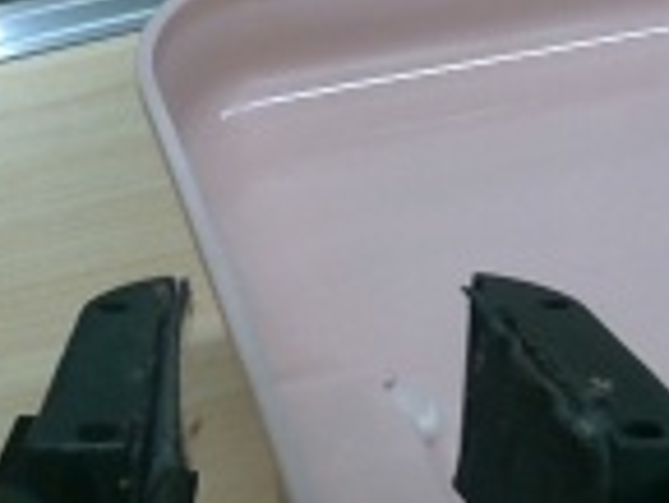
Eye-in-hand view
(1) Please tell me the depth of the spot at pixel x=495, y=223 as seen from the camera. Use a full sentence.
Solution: The camera depth at the spot at pixel x=495, y=223 is 0.180 m.
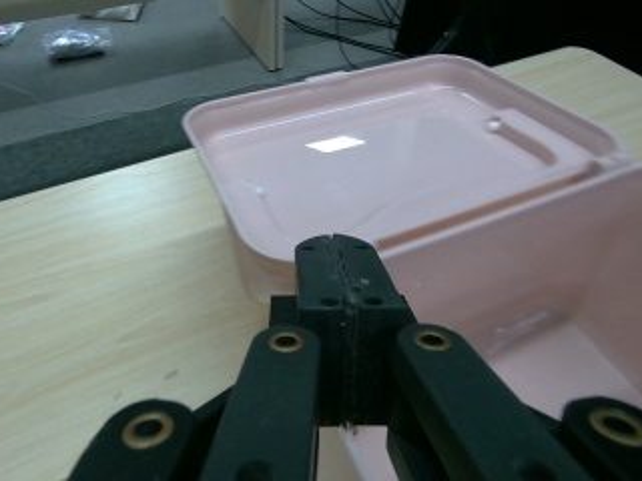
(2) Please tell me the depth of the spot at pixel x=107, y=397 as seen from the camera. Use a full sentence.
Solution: The camera depth at the spot at pixel x=107, y=397 is 0.252 m.
